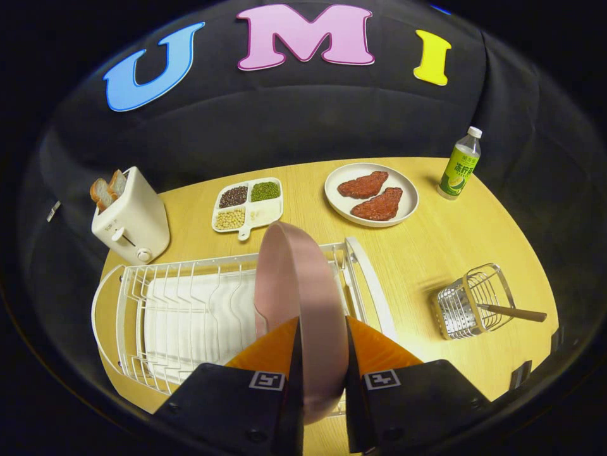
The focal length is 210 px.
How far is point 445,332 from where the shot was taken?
0.698 ft

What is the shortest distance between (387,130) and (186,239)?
2.130ft

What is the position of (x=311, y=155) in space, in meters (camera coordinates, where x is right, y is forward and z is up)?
(0.019, 0.585, 0.248)

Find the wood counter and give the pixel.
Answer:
(420, 253)

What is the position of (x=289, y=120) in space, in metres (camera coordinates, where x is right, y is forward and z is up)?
(-0.044, 0.485, 0.328)

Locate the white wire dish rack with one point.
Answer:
[180,310]

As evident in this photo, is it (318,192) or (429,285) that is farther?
(318,192)

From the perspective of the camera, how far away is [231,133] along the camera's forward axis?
47.7 cm

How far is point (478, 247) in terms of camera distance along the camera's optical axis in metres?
0.32

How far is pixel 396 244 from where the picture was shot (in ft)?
1.14

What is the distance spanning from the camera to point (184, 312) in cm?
27.2

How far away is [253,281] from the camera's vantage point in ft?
0.99

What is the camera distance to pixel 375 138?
1.861 feet

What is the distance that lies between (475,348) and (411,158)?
0.60m

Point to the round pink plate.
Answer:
[294,285]

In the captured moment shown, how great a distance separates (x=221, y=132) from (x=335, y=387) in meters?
0.60

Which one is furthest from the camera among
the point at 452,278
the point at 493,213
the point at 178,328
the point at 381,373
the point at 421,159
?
the point at 421,159

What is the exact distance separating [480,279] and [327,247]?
0.25 m

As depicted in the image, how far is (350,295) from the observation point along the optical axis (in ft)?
0.93

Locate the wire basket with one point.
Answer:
[474,310]

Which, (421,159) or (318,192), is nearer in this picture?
(318,192)
